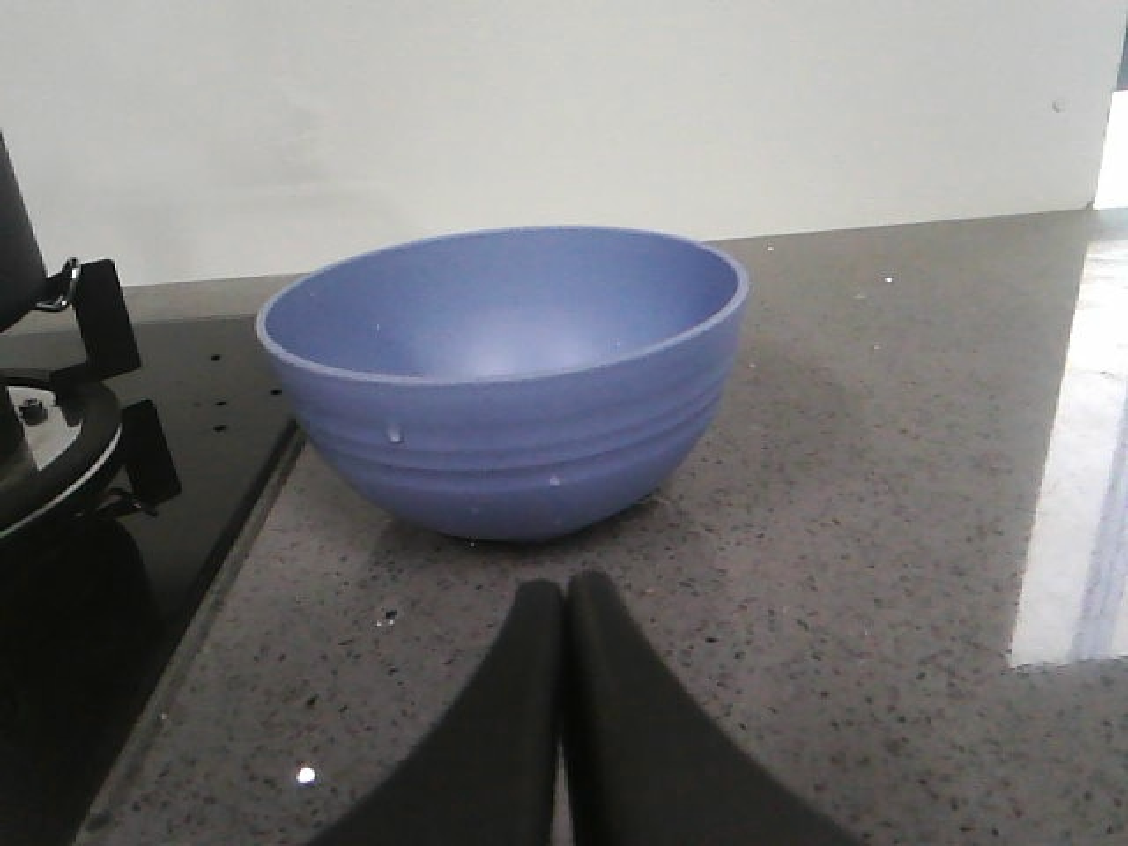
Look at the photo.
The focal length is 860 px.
A gripper closing on the lighter blue bowl located at [506, 383] needs an opening of about 0.117 meters.
From the viewpoint of this photo, the lighter blue bowl located at [506, 383] is 0.201 meters away.
